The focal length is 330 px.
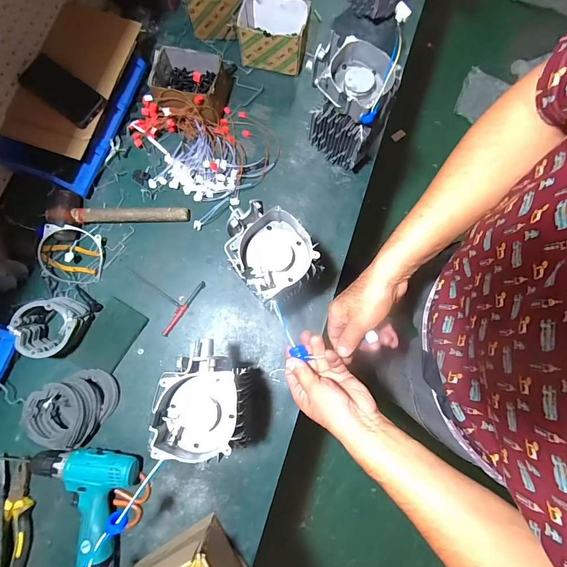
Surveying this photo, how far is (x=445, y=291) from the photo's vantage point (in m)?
0.40

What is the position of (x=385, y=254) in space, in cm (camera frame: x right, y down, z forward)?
(11.9, -3.4, 38.3)

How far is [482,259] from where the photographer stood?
1.018 feet

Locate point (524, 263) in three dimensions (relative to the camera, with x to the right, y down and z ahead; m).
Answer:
(0.184, -0.015, 0.250)

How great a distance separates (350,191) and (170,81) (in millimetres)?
461

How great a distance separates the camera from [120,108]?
0.70 meters

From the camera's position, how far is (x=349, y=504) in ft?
4.15

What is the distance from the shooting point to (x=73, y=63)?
70.3 centimetres

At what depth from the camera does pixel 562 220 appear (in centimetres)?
21.7

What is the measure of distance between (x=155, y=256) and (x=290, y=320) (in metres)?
0.32

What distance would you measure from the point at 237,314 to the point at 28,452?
45.3 cm

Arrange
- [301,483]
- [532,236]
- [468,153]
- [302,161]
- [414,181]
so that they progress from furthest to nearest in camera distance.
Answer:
[414,181] > [301,483] > [302,161] > [468,153] > [532,236]

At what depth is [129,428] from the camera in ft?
2.06

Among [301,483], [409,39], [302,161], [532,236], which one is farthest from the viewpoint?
[301,483]

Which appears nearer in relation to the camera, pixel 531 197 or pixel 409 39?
pixel 531 197

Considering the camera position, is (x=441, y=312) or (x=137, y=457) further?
(x=137, y=457)

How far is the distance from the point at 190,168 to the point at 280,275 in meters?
0.36

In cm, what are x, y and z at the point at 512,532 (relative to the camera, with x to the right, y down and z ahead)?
(20.8, 22.7, 30.2)

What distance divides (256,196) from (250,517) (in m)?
0.63

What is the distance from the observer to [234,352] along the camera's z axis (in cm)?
65.3

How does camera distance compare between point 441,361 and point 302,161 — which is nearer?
point 441,361

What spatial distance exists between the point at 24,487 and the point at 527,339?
809 mm

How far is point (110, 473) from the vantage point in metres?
0.57
